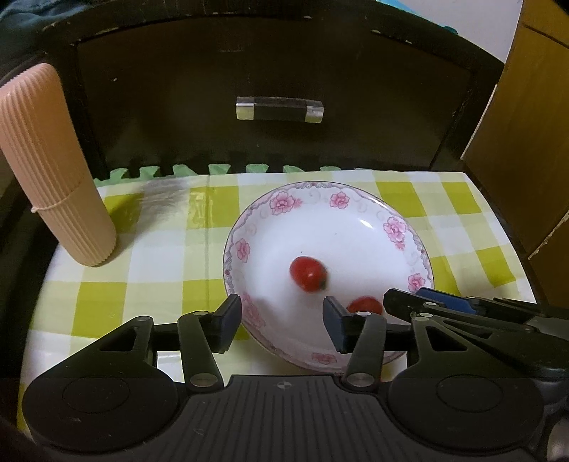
Query: Hey, could you tell me where the ribbed peach-coloured cylinder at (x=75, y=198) sits relative to the gripper camera? Give me x, y, z in inches, with the axes defined as x right, y down, z forward.
Result: (-6.1, -1.2, 6.0)
